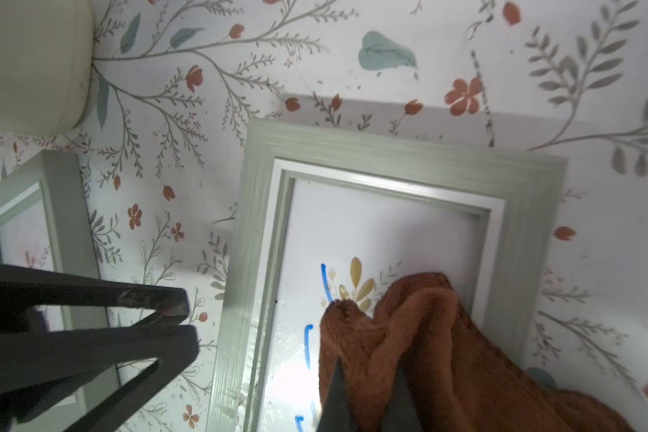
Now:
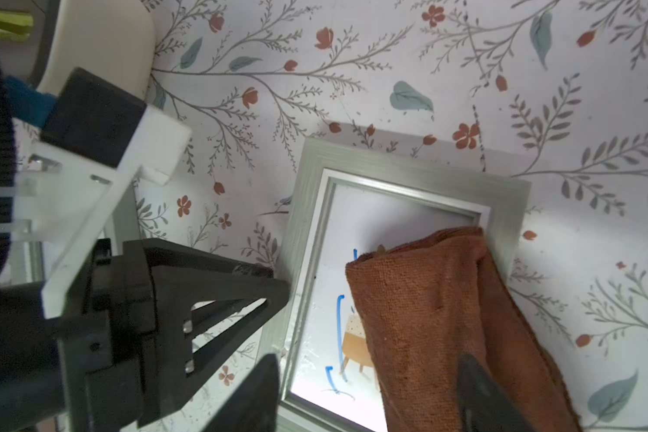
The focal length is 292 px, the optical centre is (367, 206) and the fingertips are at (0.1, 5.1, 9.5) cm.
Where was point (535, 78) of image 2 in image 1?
out of view
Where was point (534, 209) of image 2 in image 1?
[570, 194]
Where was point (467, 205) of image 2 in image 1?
[470, 199]
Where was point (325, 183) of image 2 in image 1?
[278, 179]
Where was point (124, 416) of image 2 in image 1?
out of view
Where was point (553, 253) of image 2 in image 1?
[603, 259]
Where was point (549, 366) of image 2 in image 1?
out of view
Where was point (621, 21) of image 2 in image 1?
out of view
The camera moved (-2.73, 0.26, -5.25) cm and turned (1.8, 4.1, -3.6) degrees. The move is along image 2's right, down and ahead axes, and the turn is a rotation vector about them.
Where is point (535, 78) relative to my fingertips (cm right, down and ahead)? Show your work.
Match in image 1: out of view, so can't triangulate
Estimated depth ≈ 18.2 cm
Right of the camera ≈ 10.5 cm
Down from the camera ≈ -7.5 cm
Offset = (right, down, depth) - fingertips = (10.5, -7.5, 18.2) - (0.1, 5.1, 9.5) = (10.4, -12.6, 8.7) cm
Between the fingers? no
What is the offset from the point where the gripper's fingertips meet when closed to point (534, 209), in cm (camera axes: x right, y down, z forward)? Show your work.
Match in image 1: (570, 194)
Lens distortion: small
Without the rotation = (570, 194) rotated by (-1.8, -4.1, 3.6) degrees = (540, 215)
Parallax in x = 540 - 534 = 6 px, too small to triangulate
Estimated depth ≈ 17.9 cm
Right of the camera = (x - centre x) · depth / focal length = (534 - 367) · 17.9 / 292 = 10.2 cm
Down from the camera = (y - centre y) · depth / focal length = (209 - 206) · 17.9 / 292 = 0.2 cm
Offset = (right, down, depth) - fingertips = (10.2, 0.2, 17.9) - (0.1, 5.1, 9.5) = (10.1, -4.9, 8.4) cm
Between the fingers? no
